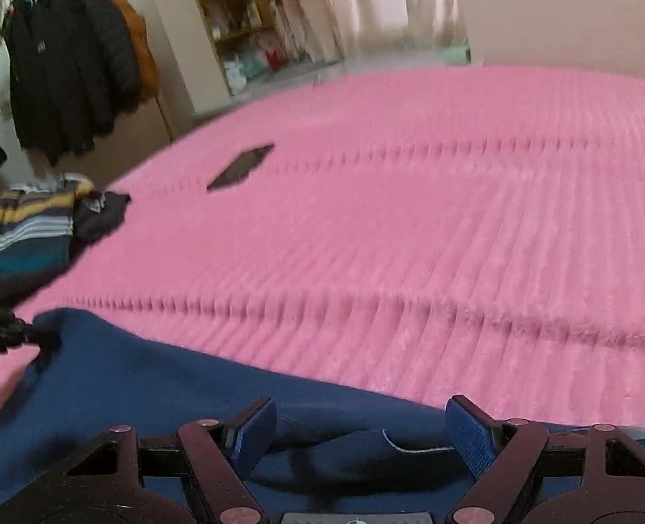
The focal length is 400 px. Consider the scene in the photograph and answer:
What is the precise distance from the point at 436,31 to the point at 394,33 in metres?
0.230

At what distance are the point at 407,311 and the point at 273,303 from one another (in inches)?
3.94

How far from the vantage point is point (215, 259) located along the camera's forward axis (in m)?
0.382

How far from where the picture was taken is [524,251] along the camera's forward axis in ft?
0.828

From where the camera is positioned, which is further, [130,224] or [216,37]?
[216,37]

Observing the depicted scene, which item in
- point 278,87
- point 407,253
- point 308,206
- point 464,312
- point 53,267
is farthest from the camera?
point 278,87

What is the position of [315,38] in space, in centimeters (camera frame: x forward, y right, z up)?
(181.1, -6.0, 115.7)

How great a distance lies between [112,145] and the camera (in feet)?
4.798

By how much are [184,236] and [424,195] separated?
0.943ft

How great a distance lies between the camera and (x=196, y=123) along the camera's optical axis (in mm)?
1801

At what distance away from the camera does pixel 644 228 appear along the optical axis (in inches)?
9.17

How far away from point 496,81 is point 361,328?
2.385ft

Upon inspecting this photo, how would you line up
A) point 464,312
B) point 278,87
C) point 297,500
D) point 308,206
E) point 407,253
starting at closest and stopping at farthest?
point 297,500, point 464,312, point 407,253, point 308,206, point 278,87

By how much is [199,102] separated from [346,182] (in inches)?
65.31

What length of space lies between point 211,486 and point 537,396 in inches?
6.29

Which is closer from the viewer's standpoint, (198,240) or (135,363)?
(135,363)

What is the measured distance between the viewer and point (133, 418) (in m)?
0.193

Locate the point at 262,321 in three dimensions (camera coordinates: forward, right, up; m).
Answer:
(0.274, -0.042, -0.041)

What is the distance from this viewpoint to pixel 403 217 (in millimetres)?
338

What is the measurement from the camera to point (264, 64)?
2.004 meters

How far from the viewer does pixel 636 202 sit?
0.858ft

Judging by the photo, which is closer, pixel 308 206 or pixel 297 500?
pixel 297 500

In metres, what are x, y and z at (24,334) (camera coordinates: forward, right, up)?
(0.323, -0.313, -0.063)
